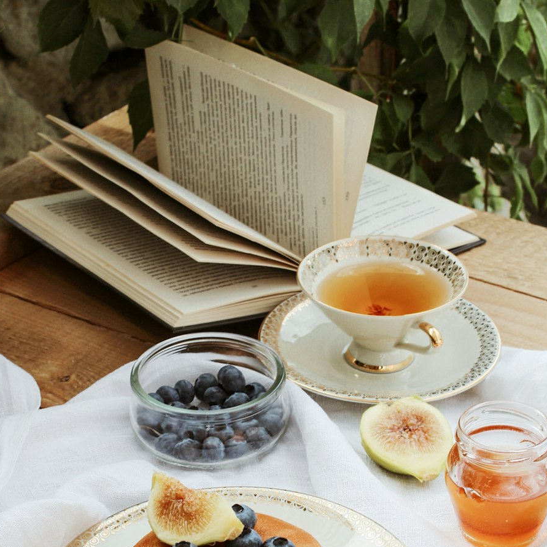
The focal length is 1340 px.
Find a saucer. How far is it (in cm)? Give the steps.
Position in the image: (354, 385)
Endpoints: (259, 337), (496, 361)
Apparent size = sqrt((496 - 259)^2 + (361 - 337)^2) = 238 px
Actual size ≈ 14.8 cm
Distance from the camera = focal length * actual size / apparent size = 1340 * 14.8 / 238 = 83.3 cm
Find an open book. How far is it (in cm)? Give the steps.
Position in the image: (225, 188)
Endpoints: (9, 217), (468, 210)
Apparent size = sqrt((468 - 9)^2 + (217 - 210)^2) = 459 px
Actual size ≈ 31.4 cm
Distance from the camera = focal length * actual size / apparent size = 1340 * 31.4 / 459 = 91.7 cm
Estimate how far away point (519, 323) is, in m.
0.870
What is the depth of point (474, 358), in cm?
81.9
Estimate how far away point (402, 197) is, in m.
0.991
